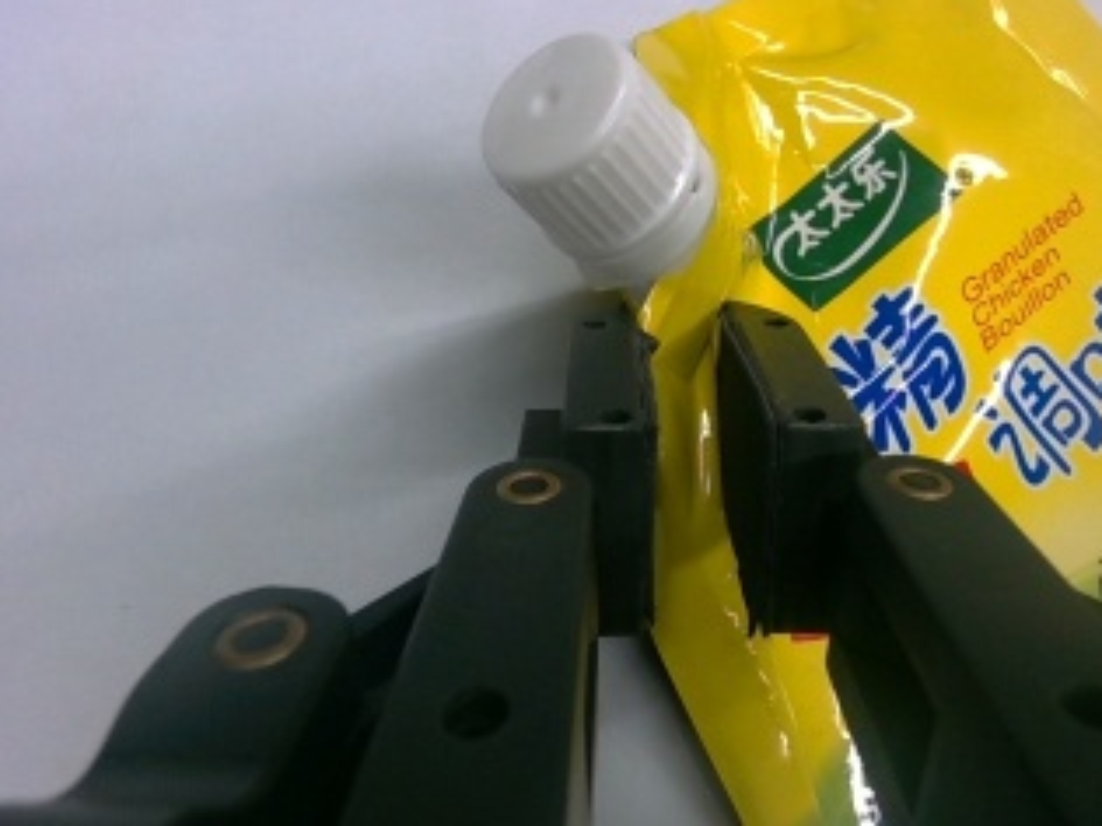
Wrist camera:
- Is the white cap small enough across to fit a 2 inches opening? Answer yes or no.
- yes
